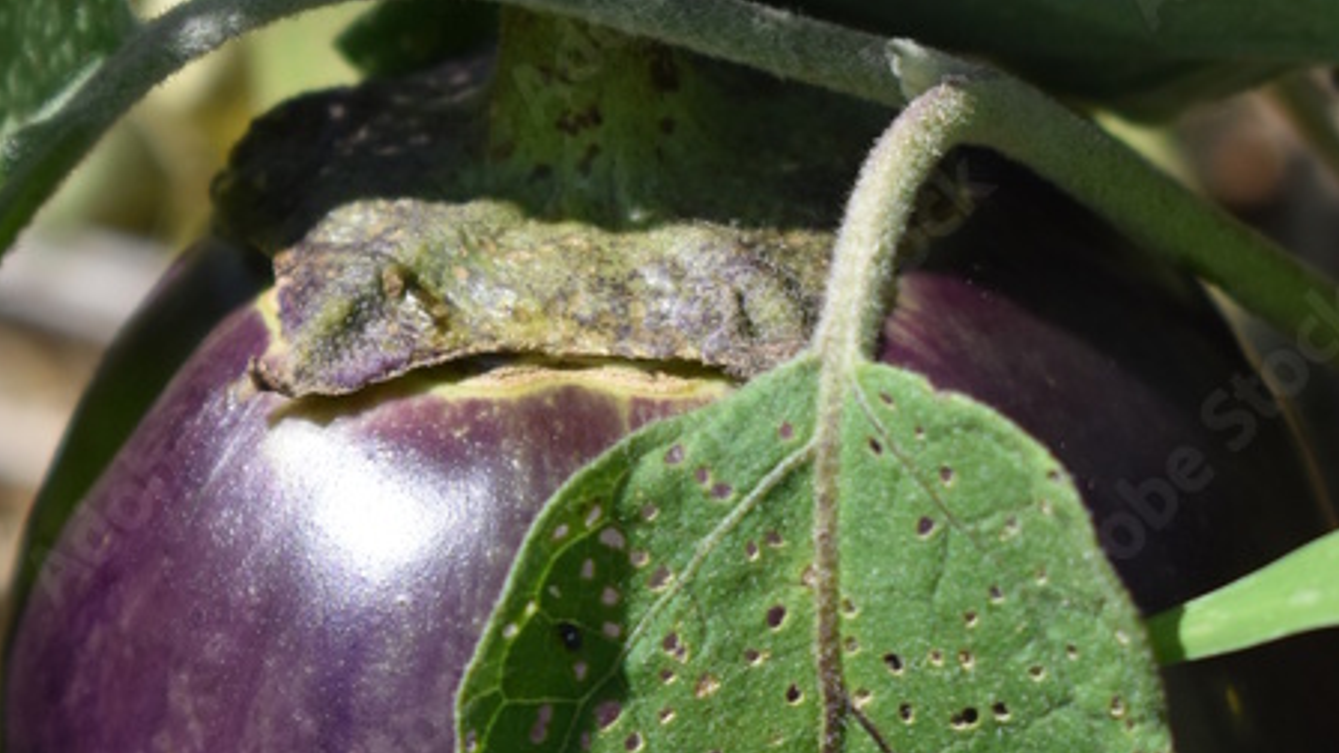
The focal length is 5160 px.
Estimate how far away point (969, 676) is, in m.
0.383
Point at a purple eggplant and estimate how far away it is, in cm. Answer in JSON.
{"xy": [339, 733], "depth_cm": 40.5}
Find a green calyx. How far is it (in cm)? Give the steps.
Pixel: (542, 216)
Edges: (231, 234), (841, 198)
Apparent size = √((841 − 231)² + (234 − 198)²) = 611 px
Physical size ≈ 5.0 cm
Distance from the camera = focal length × physical size ÷ apparent size = 5160 × 5.0 ÷ 611 = 42.2 cm
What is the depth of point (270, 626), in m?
0.410
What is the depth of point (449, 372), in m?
0.416
